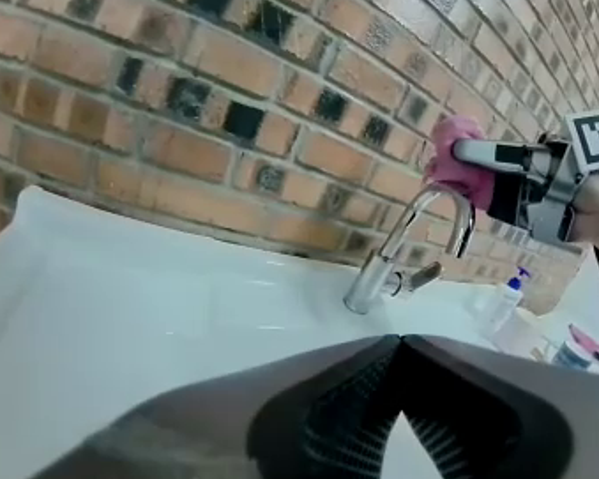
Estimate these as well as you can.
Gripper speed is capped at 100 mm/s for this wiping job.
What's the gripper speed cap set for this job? 100 mm/s
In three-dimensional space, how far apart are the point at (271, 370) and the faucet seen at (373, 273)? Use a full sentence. The Euclidean distance from the point at (271, 370) to the faucet seen at (373, 273) measures 34.1 cm.
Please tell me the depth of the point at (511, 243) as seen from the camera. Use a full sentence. Seen from the camera, the point at (511, 243) lies at a depth of 56.8 cm.
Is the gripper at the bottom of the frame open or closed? Closed, tips together
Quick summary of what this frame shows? A wrist-camera view of a white basin with a chrome tap against a brick wall, with a second gripper holding something pink at the upper right.
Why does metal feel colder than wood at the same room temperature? Metal conducts heat away from your skin faster than wood does.
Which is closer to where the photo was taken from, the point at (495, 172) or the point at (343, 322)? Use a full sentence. Of the point at (495, 172) and the point at (343, 322), the one in front from the camera's view is the point at (495, 172).
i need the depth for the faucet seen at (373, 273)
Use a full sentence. The distance between the camera and the faucet seen at (373, 273) comes out to 40.3 cm.
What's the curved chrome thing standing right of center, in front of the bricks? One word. Faucet
